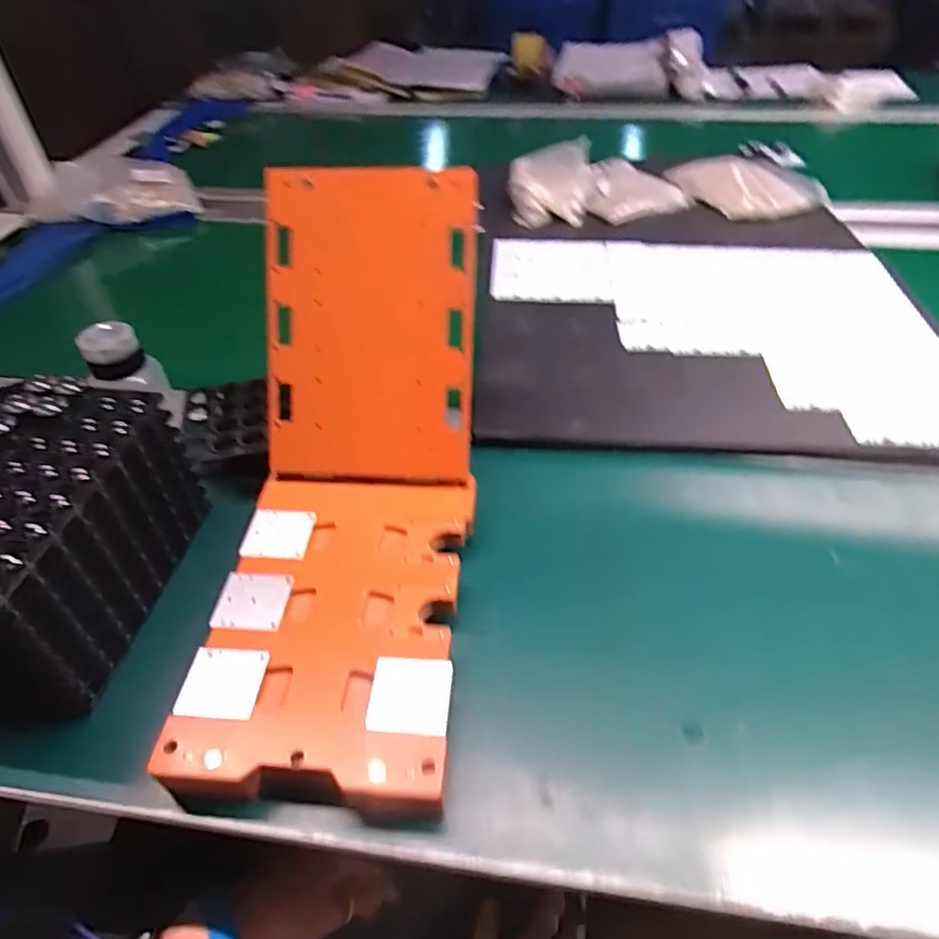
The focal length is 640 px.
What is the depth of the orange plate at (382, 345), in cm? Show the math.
Edge pixels: (370, 168), (370, 480)
Actual size ~ 24.1 cm
Apparent size = 480 - 168 = 312 px
Distance from the camera = focal length * actual size / apparent size = 640 * 24.1 / 312 = 49.4 cm
